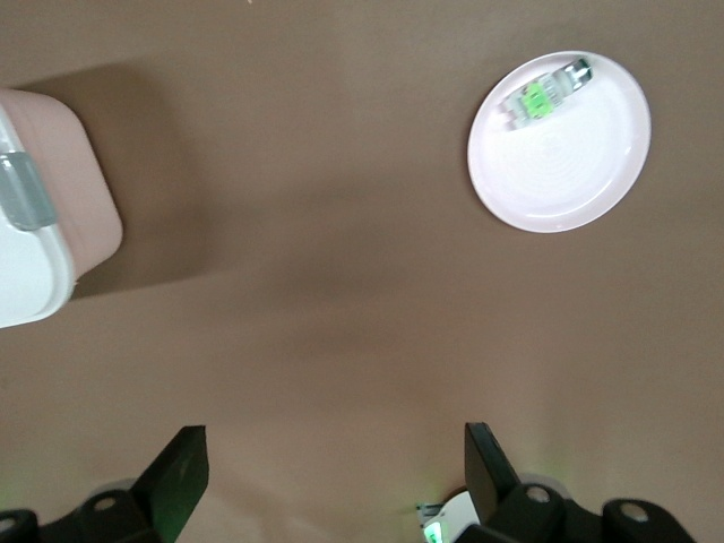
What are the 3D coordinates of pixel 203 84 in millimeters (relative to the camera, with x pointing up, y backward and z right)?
(209, -479, -178)

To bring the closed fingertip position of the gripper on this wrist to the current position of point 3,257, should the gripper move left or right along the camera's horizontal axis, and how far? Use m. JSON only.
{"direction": "left", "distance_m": 0.322}

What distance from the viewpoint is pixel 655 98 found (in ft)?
1.477

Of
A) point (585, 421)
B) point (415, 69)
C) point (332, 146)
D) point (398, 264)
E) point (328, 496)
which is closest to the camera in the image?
point (415, 69)

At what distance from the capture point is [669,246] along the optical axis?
1.651ft

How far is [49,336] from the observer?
0.612 metres

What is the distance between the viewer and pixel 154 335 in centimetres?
60.0

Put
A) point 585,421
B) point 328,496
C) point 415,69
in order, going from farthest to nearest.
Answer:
point 328,496, point 585,421, point 415,69

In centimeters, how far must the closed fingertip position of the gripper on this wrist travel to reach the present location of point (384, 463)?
53.6

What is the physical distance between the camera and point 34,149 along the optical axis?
0.398m

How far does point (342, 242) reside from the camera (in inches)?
20.95

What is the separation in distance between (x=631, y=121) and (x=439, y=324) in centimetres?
30.9

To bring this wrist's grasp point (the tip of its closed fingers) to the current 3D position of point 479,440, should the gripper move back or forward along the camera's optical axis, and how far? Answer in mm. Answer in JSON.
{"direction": "back", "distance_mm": 30}

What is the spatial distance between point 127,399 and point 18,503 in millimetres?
325

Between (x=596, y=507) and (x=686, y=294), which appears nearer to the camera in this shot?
(x=686, y=294)

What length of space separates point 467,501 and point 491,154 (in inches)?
18.99

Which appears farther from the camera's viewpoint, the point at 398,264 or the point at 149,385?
the point at 149,385

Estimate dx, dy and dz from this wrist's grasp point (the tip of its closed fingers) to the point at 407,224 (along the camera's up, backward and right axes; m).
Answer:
(0.117, -0.354, 0.062)

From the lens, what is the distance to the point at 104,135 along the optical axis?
507mm

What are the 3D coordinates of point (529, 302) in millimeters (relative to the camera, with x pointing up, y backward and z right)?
(-36, -541, 205)

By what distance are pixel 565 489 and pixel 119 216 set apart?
0.723m

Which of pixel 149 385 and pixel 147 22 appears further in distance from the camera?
pixel 149 385

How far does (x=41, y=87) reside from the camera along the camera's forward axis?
1.618ft

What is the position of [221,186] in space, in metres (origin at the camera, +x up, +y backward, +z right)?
(0.104, -0.519, -0.170)

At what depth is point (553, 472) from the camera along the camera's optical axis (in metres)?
0.632

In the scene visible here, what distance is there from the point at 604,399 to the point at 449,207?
1.118 ft

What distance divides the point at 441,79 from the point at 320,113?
0.134m
